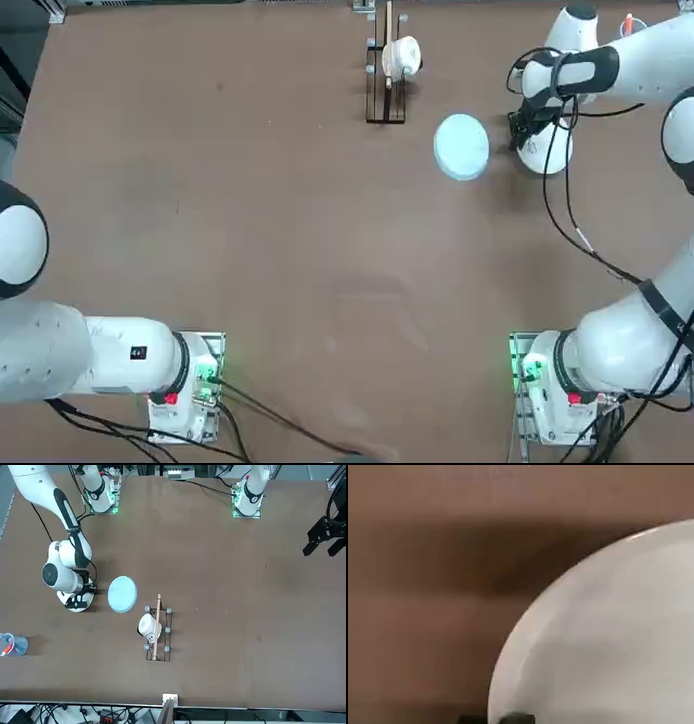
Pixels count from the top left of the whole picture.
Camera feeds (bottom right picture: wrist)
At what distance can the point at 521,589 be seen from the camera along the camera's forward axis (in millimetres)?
156

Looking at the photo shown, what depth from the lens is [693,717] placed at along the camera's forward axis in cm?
16.2

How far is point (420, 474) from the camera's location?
0.147 metres

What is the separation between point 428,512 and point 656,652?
0.113 meters

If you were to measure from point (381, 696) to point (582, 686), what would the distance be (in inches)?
3.77

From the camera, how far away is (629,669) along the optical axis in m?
0.158

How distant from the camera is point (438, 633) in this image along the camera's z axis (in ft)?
0.532

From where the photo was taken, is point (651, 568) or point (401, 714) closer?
point (651, 568)

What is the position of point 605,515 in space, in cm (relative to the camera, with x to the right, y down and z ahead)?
(3.4, -3.2, 14.8)

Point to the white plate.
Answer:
(668,672)

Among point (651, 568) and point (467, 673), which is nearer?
point (651, 568)

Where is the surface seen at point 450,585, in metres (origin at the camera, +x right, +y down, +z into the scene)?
(-0.030, -0.004, 0.157)

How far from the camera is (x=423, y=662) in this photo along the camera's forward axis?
0.545 ft

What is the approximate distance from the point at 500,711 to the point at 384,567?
0.257 feet

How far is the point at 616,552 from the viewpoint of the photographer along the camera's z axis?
0.136m

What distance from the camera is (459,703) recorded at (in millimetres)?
170

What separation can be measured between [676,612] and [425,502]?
11.2cm
